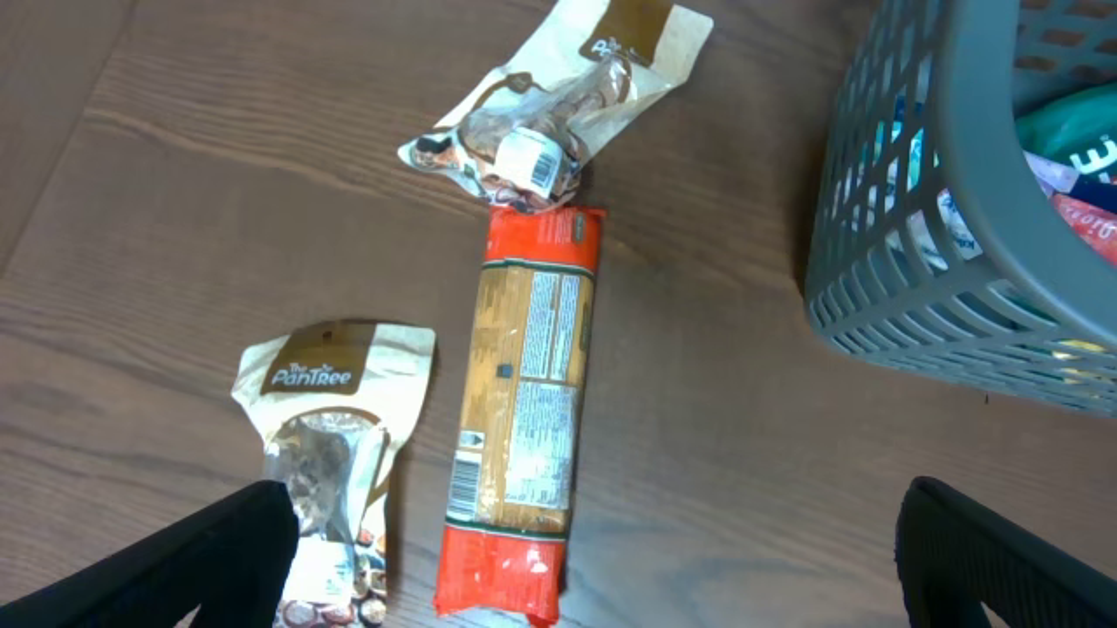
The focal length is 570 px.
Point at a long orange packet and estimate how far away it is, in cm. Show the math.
Position in the image: (529, 348)
Opposite edges: (463, 406), (576, 418)
Size in the image = √((576 − 463)² + (418 − 406)²) = 114 px
Actual size ≈ 7.9 cm
Depth = focal length × actual size ÷ size in the image = 570 × 7.9 ÷ 114 = 39.5 cm
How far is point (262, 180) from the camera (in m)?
0.472
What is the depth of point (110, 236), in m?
0.470
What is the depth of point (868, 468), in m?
0.395
